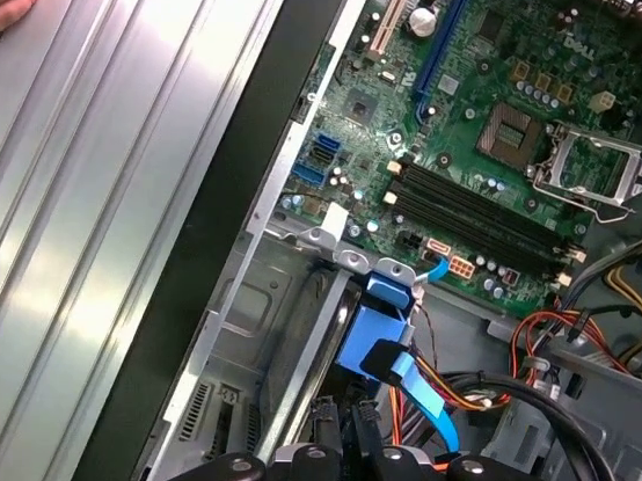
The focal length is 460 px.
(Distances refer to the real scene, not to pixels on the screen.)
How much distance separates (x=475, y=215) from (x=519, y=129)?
0.246 ft

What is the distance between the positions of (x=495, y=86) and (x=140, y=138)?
0.265 metres

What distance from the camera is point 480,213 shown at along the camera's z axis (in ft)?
1.115

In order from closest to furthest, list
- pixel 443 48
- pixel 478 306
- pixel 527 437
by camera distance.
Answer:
pixel 527 437
pixel 443 48
pixel 478 306

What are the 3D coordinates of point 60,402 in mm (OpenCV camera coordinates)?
(-189, 118, 322)

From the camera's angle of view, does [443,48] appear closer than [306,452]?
No

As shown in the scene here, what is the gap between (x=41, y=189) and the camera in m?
0.320

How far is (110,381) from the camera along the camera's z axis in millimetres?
327

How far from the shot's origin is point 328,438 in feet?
0.417

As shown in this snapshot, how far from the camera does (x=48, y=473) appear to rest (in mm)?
321

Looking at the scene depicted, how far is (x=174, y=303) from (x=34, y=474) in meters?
0.266

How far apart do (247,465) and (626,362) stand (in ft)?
1.116

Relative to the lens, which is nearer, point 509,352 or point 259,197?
point 259,197

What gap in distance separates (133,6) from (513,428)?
1.304 ft

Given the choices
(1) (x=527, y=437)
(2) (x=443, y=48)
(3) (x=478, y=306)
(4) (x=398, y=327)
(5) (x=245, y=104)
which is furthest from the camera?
(3) (x=478, y=306)

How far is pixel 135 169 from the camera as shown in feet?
1.080

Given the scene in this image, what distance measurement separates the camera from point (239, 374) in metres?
0.336

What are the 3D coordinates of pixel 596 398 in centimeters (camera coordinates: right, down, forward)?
(17.0, 9.7, 28.3)

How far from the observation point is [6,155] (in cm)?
31.6

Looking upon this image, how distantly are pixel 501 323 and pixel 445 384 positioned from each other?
8.4 cm

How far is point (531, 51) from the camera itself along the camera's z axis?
35.1cm

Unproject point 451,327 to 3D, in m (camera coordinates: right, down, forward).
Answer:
(0.101, 0.068, 0.356)

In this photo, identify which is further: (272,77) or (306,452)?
(272,77)
